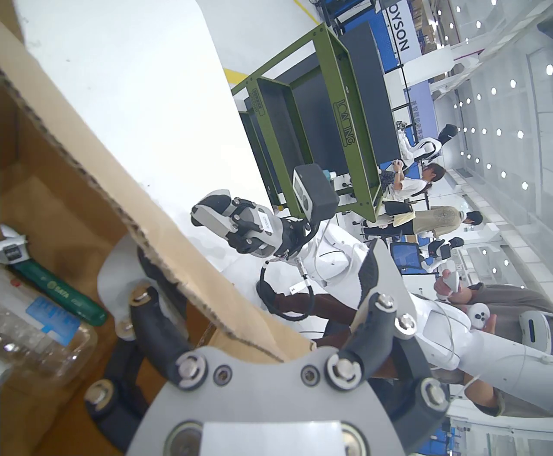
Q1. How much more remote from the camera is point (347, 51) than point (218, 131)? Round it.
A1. 52 centimetres

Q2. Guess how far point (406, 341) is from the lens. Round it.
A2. 8 centimetres

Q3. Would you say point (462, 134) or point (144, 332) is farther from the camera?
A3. Point (462, 134)

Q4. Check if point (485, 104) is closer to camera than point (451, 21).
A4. No

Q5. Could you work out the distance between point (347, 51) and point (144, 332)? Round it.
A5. 136 centimetres

